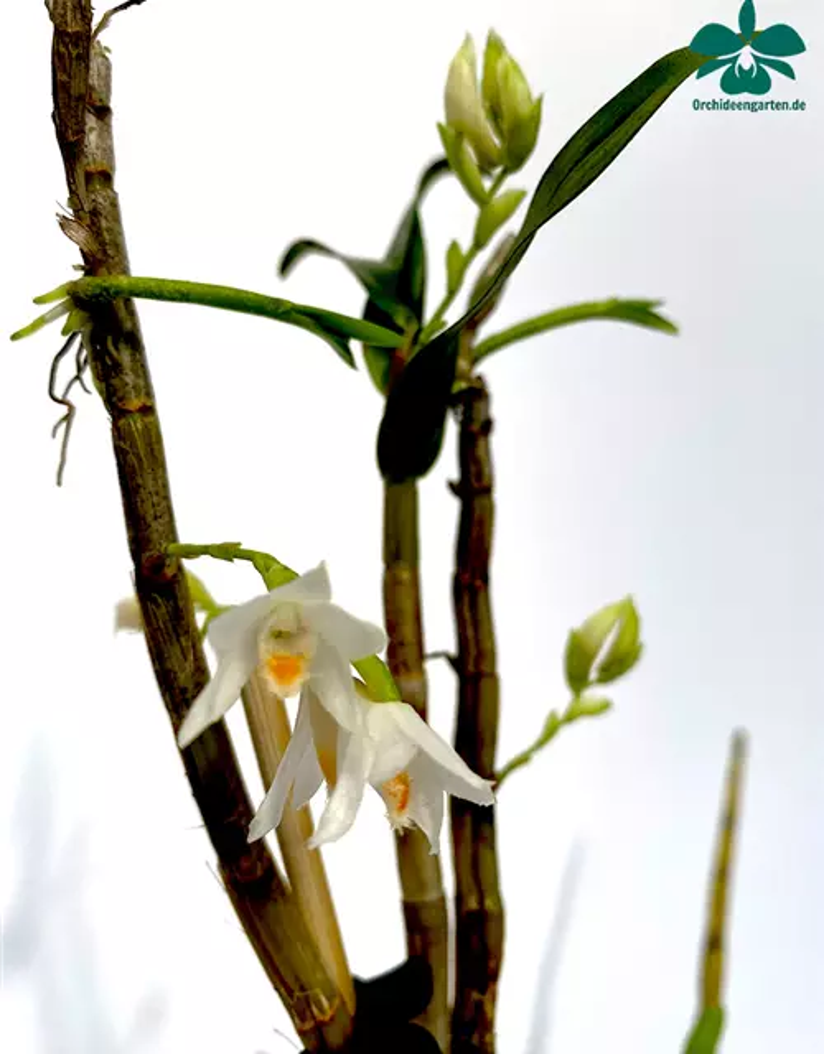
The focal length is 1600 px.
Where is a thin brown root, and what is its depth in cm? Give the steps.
Position in the image: (65, 396)
Edge pixels: (60, 486), (73, 333)
Apparent size = sqrt((73 - 60)^2 + (486 - 333)^2) = 154 px
Actual size ≈ 3.0 cm
Depth = focal length * actual size / apparent size = 1600 * 3.0 / 154 = 31.2 cm
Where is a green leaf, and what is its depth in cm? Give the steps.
Position in the image: (549, 200)
Edge pixels: (381, 470), (684, 48)
Apparent size = sqrt((684 - 381)^2 + (470 - 48)^2) = 520 px
Actual size ≈ 9.9 cm
Depth = focal length * actual size / apparent size = 1600 * 9.9 / 520 = 30.5 cm
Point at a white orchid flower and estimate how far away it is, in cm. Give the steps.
Position in the image: (371, 763)
Edge pixels: (276, 773), (488, 781)
Apparent size = sqrt((488 - 276)^2 + (781 - 773)^2) = 212 px
Actual size ≈ 3.7 cm
Depth = focal length * actual size / apparent size = 1600 * 3.7 / 212 = 27.9 cm
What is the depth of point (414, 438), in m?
0.339
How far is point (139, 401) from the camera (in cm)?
29.2
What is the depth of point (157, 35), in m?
0.459
